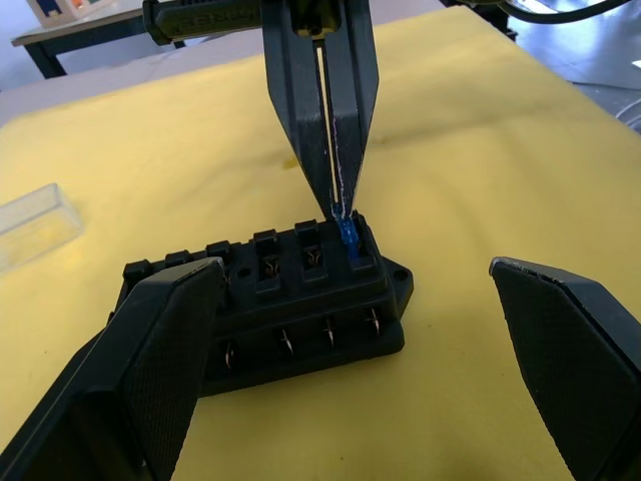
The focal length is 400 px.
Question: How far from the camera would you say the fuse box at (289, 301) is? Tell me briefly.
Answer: Roughly 121mm from the viewpoint.

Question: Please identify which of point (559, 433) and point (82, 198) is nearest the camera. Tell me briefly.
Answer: Going with point (559, 433).

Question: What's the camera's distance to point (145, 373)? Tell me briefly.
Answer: 62mm from the camera.

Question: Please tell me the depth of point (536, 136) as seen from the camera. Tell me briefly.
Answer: Estimated at 205mm.

